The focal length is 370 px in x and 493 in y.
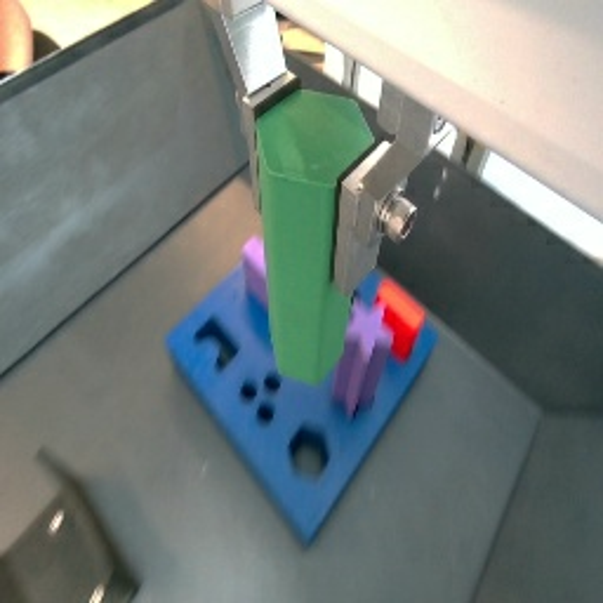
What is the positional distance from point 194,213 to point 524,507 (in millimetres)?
517

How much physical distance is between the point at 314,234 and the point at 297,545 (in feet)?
1.08

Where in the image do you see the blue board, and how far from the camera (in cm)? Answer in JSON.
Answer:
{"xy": [354, 460], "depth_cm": 37.0}

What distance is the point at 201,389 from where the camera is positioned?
398mm

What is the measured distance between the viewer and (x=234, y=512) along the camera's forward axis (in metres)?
0.39

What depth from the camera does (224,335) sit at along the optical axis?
0.44 m

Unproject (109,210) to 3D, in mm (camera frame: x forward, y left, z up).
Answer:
(511, 259, 95)

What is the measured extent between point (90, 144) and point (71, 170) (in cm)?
3.7

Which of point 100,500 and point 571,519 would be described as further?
point 100,500

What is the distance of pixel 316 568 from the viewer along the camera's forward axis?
372mm

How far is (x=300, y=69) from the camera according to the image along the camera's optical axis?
49.8 centimetres

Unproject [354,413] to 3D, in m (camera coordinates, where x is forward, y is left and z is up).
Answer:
(0.387, -0.063, -0.089)

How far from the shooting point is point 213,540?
38.1cm

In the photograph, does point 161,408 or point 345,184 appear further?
point 161,408

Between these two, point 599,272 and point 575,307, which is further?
point 575,307

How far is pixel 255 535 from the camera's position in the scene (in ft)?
1.26

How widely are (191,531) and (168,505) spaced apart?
3.4cm

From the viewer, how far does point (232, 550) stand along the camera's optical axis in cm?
37.8
